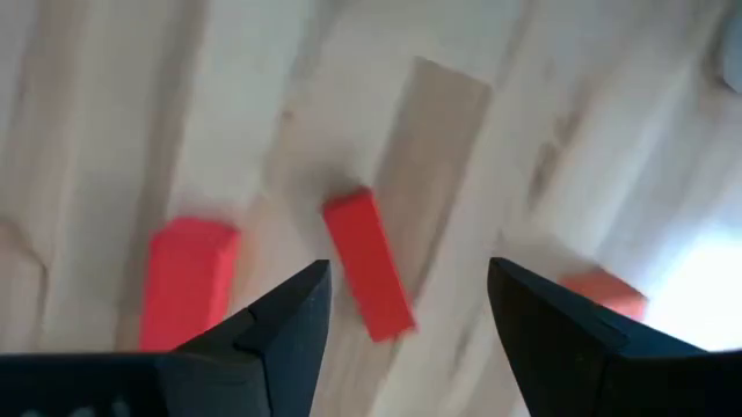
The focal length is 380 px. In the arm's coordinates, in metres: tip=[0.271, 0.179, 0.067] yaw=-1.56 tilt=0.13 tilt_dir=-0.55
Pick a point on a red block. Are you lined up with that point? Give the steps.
Red block: at (351, 212)
Going straight down, the gripper lands at: (386, 208)
Offset right in the picture ≈ -0.017 m
Offset up in the picture ≈ 0.000 m
Picture right, in the arm's axes = (cos(yaw), sin(yaw)) = (cos(-1.56), sin(-1.56)) = (0.011, -1.000)
Picture up, in the arm's axes = (-sin(yaw), cos(yaw)) = (1.000, 0.011)
Move = offset right × picture right + offset up × picture up = -0.017 × (0.011, -1.000) + 0.000 × (1.000, 0.011) = (0.000, 0.017) m
Target = tip + move = (0.271, 0.179) + (0.000, 0.017) = (0.271, 0.196) m
Distance to move = √(0.000² + 0.017²) = 0.017 m
Lined up (within 0.02 m)? 0.017 < 0.02, so yes
